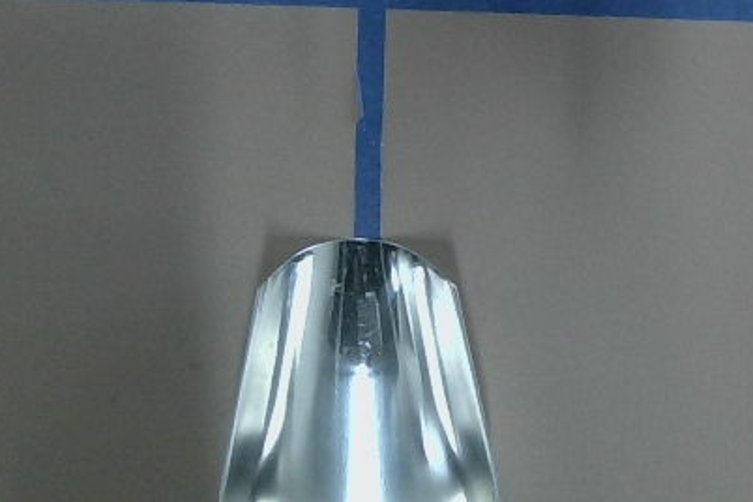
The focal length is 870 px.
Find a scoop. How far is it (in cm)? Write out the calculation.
Pixel: (356, 465)
Edges: (227, 454), (491, 454)
Size in pixels = 491 - 227 = 264 px
Actual size ≈ 9.5 cm
Distance from the camera = focal length · actual size / size in pixels = 870 · 9.5 / 264 = 31.3 cm
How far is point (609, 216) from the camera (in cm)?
32.9
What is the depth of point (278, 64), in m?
0.31
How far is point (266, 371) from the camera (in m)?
0.31
